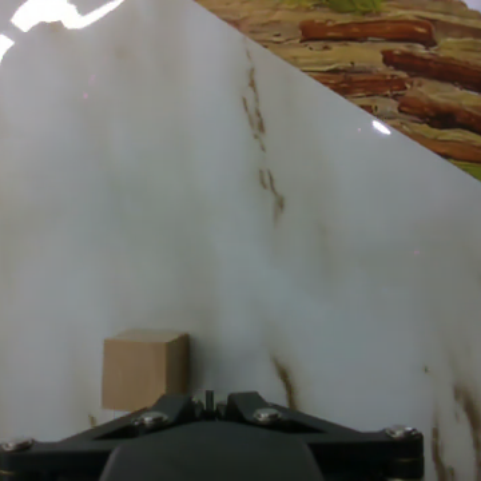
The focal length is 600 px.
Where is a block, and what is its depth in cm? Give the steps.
Location: (144, 370)
Opposite edges: (103, 370), (190, 370)
Apparent size = 190 - 103 = 87 px
True size ~ 4.1 cm
Depth = focal length * true size / apparent size = 600 * 4.1 / 87 = 28.3 cm
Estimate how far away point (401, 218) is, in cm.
26.8
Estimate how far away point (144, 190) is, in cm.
29.7
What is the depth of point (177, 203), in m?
0.29
